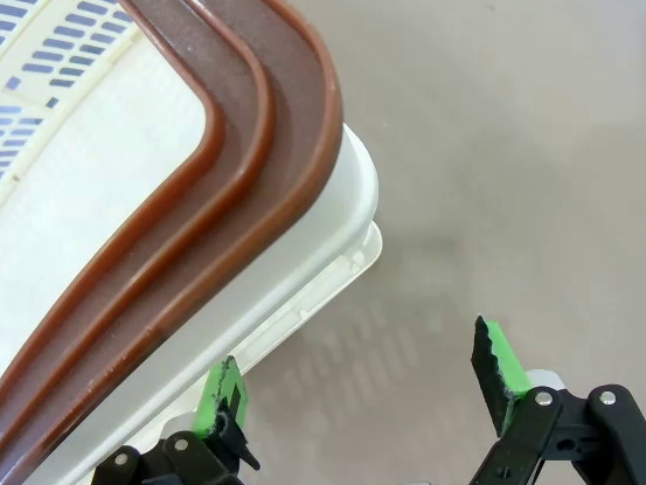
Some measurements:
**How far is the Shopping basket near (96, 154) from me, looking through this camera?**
28.2 centimetres

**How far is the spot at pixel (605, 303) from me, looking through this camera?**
21.9 centimetres

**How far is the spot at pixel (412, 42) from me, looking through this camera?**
25.3 centimetres

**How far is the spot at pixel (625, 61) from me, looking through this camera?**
22.6 centimetres

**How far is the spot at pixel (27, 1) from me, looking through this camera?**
18.2 centimetres

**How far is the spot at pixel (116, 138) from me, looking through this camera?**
28.0 centimetres

